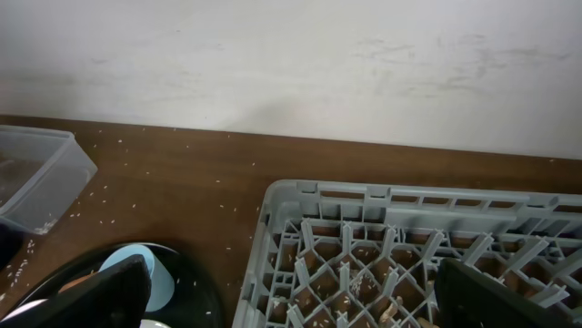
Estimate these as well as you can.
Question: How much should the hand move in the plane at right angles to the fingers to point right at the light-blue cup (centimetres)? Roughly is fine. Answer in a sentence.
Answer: Getting the TCP in line with the light-blue cup takes 17 centimeters left and 24 centimeters down.

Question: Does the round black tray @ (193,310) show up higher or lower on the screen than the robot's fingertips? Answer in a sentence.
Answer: In the photo, the round black tray @ (193,310) appears lower than the robot's fingertips.

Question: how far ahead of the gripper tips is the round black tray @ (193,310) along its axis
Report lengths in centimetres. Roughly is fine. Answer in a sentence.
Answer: To be level with the round black tray, the gripper must still advance 22 centimeters.

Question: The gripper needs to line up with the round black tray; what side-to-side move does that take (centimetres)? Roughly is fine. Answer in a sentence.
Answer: The left-right offset of the round black tray with respect to the end effector is 14 centimeters left.

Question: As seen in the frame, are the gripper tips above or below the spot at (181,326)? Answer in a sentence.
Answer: The gripper tips appear above the spot at (181,326) in the frame.

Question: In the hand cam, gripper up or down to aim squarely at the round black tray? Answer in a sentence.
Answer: To line up on the round black tray, the camera view shows the gripper should go down.

